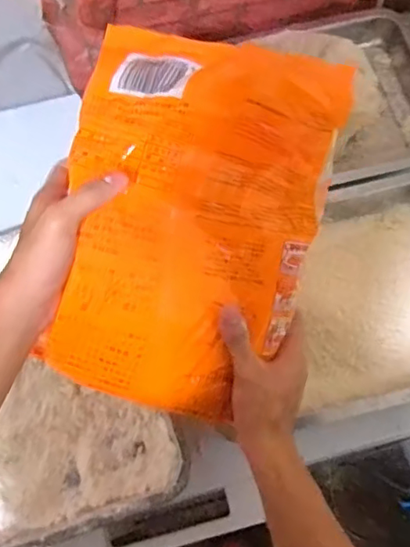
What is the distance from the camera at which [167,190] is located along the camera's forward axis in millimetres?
441

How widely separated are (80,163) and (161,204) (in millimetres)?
70

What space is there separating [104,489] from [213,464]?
0.399ft

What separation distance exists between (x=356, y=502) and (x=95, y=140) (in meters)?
1.216

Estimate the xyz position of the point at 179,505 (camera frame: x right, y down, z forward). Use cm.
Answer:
(-2.7, 25.6, 59.9)

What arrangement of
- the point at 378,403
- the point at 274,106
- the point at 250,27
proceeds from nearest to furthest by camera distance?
the point at 274,106
the point at 378,403
the point at 250,27

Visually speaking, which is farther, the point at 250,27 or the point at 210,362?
the point at 250,27

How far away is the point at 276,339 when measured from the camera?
1.546 feet

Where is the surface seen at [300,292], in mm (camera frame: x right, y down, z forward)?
(108, 21, 614)

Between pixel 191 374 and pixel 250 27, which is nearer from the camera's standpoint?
pixel 191 374

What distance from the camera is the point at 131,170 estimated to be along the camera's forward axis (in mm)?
427

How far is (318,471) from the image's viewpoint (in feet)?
4.587

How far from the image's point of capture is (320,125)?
44.6cm

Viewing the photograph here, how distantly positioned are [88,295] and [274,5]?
0.622m

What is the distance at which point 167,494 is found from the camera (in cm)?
55.1

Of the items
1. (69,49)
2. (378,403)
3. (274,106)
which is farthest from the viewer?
(69,49)

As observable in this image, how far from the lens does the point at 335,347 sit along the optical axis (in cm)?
60.4

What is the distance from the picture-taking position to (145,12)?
774mm

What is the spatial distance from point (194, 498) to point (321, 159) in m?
0.391

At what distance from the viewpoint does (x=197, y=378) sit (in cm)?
45.9

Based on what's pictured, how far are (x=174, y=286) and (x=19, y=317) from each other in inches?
4.74

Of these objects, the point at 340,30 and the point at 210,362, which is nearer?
the point at 210,362

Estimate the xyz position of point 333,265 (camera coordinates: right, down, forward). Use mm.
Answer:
(153, -9, 641)
